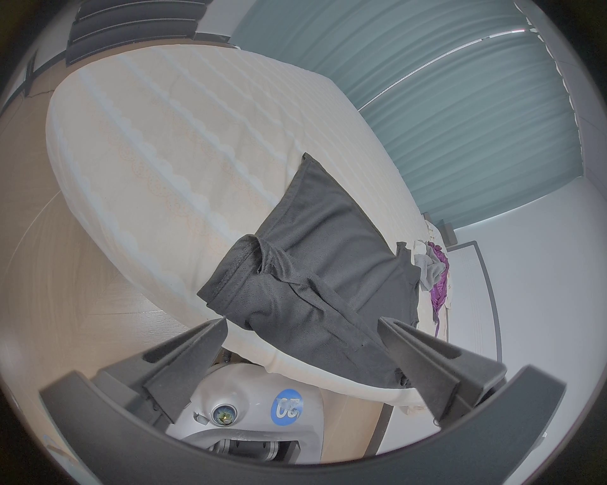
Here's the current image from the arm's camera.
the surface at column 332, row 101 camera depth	24.7 in
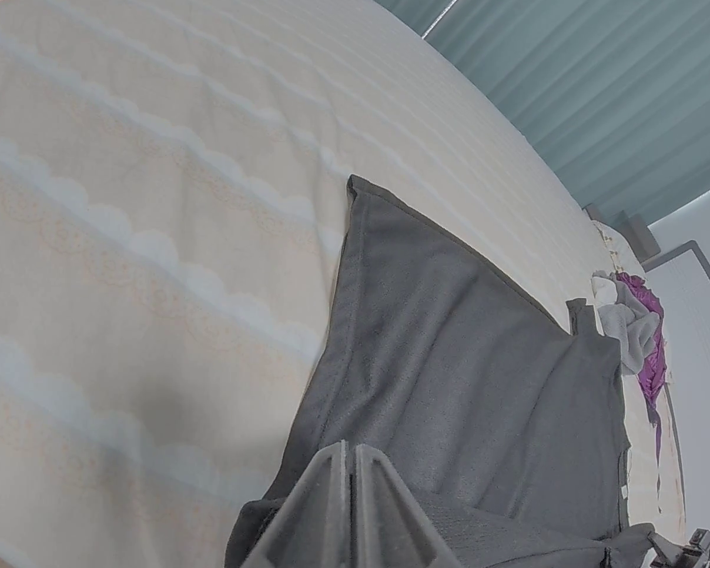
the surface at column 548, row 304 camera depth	15.3 in
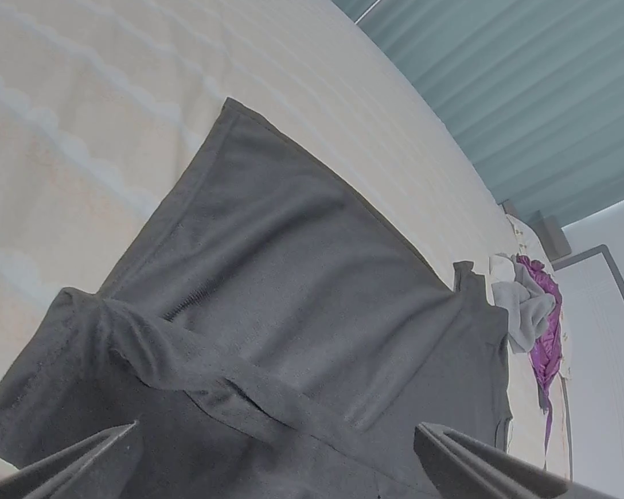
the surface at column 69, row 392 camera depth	3.6 in
